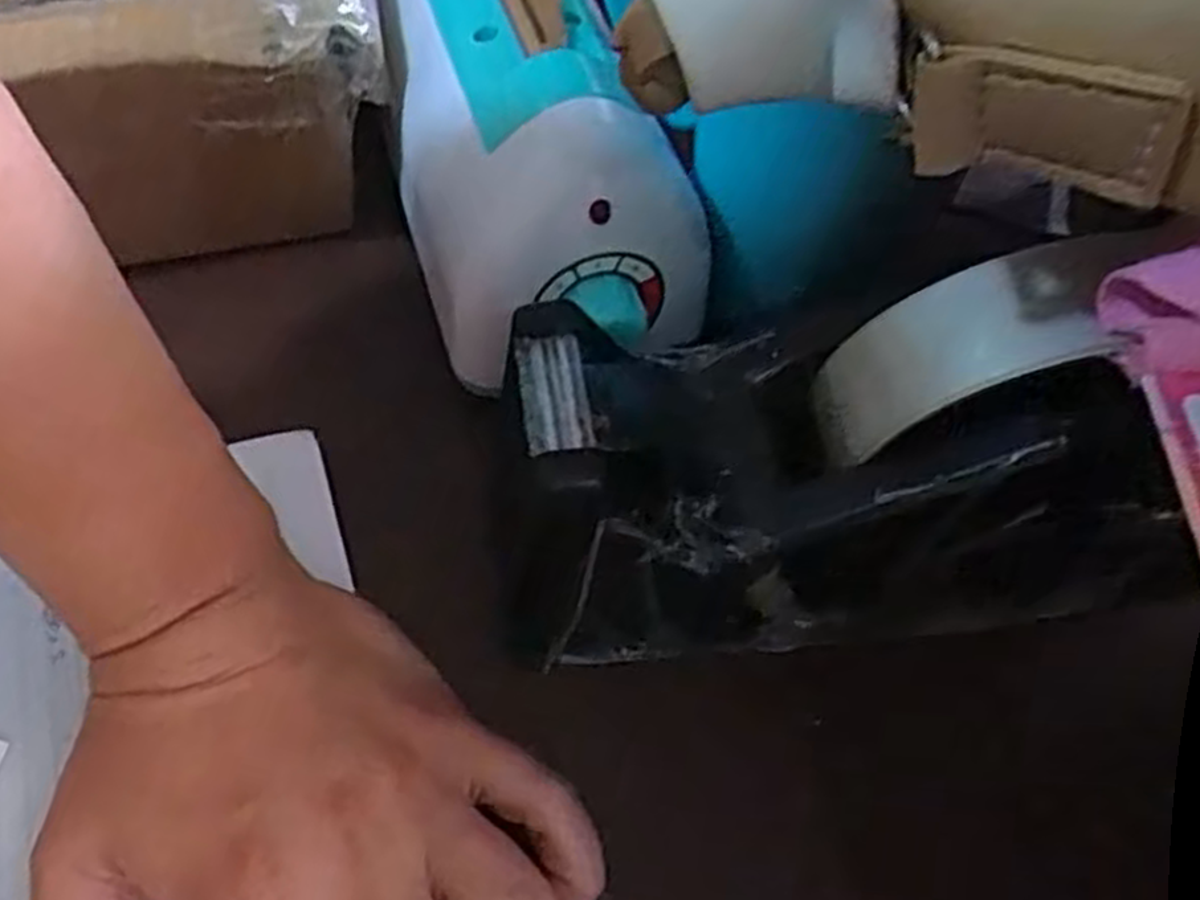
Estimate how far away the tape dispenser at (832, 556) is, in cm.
23.7
